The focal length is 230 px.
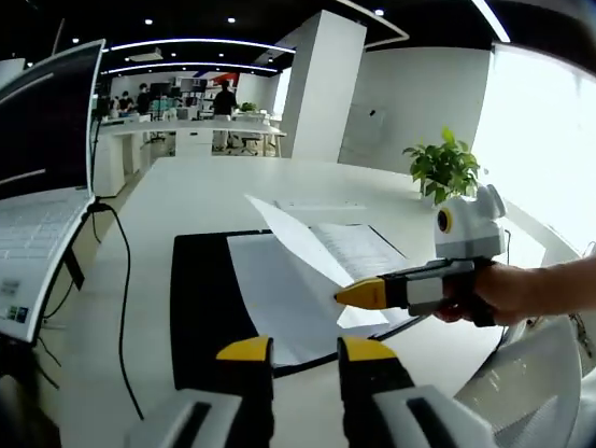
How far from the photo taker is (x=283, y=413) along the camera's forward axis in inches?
7.04

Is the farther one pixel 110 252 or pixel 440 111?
pixel 440 111

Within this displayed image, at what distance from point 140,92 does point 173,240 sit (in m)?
6.322

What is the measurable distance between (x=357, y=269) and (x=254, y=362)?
1.167 ft

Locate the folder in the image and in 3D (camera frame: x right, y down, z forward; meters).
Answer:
(200,298), at (-0.145, 0.109, 0.301)

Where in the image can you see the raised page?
(296,245)

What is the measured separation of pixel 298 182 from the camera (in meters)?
0.849

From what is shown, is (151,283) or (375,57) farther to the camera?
(375,57)

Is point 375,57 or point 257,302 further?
point 375,57

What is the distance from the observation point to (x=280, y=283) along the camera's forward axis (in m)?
0.357

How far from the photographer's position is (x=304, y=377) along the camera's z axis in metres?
0.223

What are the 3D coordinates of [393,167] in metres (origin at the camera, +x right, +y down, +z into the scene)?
(1.350, -0.819, 2.972)

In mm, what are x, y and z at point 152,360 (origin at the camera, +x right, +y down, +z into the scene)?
(-179, 161, 195)

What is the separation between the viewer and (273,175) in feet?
2.912

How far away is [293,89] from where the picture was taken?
9.132 ft

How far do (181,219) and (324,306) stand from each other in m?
0.379

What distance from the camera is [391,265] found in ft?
1.445

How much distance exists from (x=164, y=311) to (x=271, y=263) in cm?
20.5

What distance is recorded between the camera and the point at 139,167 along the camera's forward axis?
279.0 centimetres
